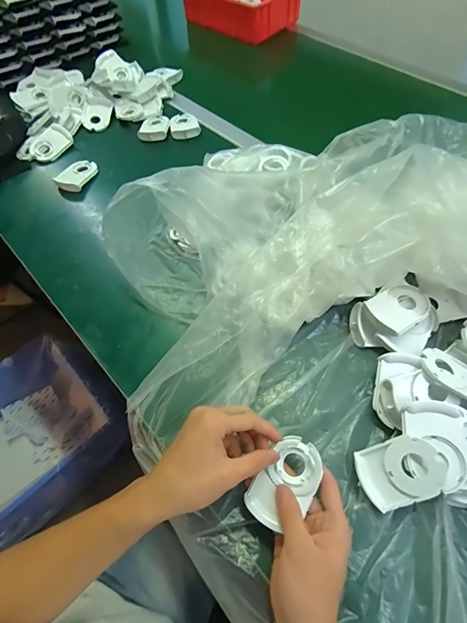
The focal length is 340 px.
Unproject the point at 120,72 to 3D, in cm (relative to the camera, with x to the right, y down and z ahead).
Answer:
(-26.4, -55.6, 79.8)

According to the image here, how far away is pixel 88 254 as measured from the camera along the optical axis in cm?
56.0

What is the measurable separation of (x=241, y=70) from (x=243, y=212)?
0.661 meters

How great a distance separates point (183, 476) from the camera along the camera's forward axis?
28.7 cm

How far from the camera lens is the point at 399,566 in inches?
12.85

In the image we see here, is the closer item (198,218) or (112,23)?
(198,218)

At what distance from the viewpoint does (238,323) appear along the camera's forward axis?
408mm

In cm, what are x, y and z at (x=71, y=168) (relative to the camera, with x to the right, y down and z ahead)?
(-31.2, -27.6, 66.1)

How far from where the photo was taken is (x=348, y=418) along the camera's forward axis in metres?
0.392

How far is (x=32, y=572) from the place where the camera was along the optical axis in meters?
0.286

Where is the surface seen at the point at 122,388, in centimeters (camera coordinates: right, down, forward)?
(-14.2, 9.8, 43.9)

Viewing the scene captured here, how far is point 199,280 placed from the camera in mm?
519

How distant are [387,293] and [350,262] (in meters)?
0.103

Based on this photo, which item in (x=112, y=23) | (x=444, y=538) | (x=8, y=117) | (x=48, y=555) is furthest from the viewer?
(x=112, y=23)

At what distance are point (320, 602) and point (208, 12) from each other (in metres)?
1.232

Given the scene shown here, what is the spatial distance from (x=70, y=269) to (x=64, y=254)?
0.123ft

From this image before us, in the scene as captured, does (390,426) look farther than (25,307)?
No

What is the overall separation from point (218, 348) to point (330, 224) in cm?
20.0

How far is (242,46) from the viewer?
93.4 cm

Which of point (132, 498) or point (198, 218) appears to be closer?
point (132, 498)

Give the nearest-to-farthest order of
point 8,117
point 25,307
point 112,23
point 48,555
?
point 48,555 → point 8,117 → point 112,23 → point 25,307

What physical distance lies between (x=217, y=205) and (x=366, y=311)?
0.283m

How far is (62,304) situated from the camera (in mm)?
513
